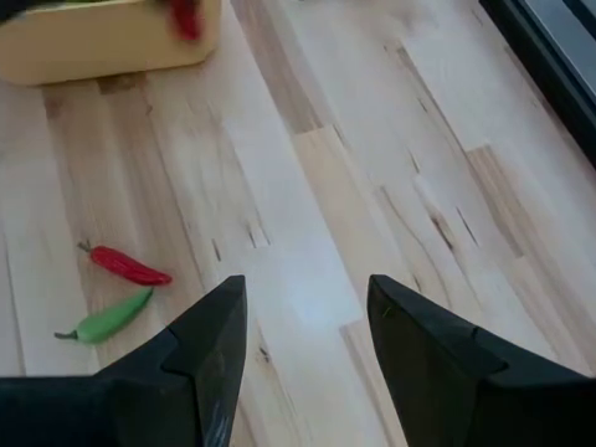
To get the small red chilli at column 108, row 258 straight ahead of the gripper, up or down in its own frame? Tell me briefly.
The gripper should go down.
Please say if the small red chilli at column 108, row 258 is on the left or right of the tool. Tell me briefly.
Left, as far as I can tell.
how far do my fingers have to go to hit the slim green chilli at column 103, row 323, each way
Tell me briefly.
I'd say 12.1 cm left, 9.6 cm down and 12.7 cm forward.
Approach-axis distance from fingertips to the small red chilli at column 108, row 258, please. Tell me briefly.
About 15.5 cm.
